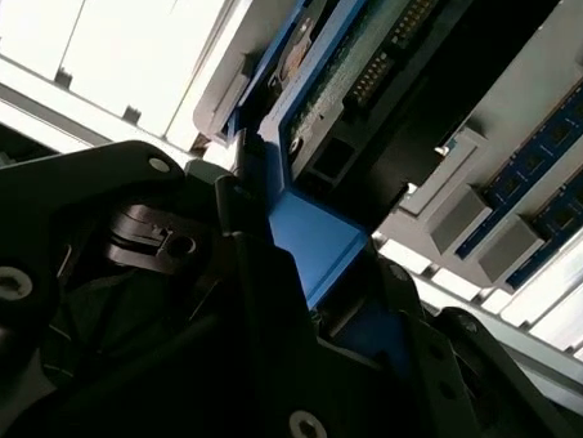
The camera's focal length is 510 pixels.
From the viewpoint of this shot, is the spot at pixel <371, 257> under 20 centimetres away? Yes
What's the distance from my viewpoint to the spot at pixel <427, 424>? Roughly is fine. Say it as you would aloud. Eight centimetres
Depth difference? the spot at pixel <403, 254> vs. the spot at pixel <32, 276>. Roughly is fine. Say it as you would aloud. Twenty-five centimetres
